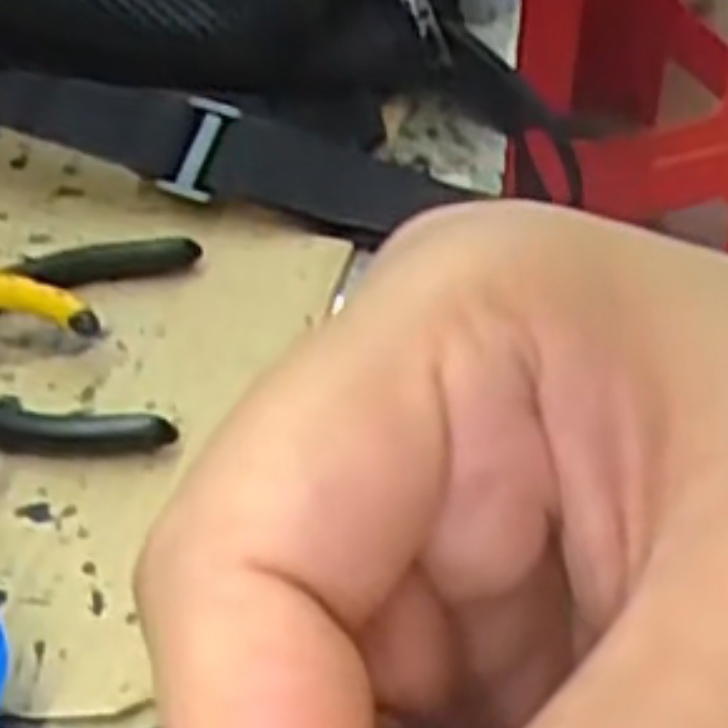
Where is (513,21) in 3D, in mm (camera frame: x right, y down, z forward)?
(54, -124, 527)

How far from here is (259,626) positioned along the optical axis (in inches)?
4.57

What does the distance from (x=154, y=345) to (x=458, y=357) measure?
26.6 cm

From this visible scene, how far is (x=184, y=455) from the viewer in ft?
1.165

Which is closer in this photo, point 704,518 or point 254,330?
point 704,518

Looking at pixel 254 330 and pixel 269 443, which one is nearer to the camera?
pixel 269 443

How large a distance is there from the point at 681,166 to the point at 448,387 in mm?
1378

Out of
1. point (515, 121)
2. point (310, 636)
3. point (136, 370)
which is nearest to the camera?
point (310, 636)

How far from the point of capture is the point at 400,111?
0.475m

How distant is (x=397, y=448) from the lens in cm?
12.5

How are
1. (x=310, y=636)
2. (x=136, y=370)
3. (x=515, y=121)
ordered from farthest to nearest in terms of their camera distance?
(x=515, y=121) > (x=136, y=370) > (x=310, y=636)

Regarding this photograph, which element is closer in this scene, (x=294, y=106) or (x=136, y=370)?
(x=136, y=370)

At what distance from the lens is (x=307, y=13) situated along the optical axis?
0.453 metres

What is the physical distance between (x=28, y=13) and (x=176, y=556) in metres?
0.365

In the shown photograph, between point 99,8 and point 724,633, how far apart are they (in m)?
0.374

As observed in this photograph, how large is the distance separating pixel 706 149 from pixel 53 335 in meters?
1.169

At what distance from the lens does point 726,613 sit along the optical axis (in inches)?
4.71

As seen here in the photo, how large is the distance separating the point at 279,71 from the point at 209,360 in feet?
0.434

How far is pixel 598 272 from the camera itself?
137mm

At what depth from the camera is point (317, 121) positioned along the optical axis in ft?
1.586

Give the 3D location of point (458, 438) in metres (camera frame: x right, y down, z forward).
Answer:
(0.008, 0.007, 0.128)

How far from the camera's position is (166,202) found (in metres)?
0.430

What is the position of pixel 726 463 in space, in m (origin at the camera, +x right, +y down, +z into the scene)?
(0.033, 0.009, 0.129)
